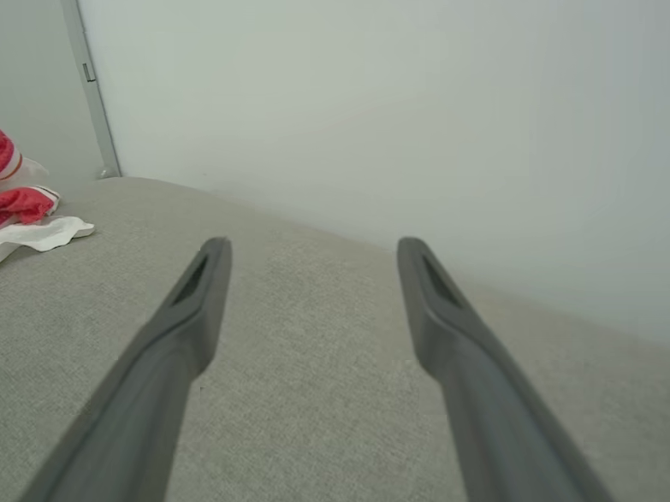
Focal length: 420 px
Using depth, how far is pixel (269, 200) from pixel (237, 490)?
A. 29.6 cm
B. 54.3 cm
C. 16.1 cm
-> B
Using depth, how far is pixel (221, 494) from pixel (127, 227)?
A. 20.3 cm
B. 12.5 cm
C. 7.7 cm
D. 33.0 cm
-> D
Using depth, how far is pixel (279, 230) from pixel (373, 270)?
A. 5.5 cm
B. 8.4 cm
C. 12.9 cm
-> C
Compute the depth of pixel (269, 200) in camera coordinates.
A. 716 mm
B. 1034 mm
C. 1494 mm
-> A
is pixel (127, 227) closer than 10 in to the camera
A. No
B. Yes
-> A
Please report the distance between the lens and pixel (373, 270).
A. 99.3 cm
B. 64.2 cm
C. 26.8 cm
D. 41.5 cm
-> D
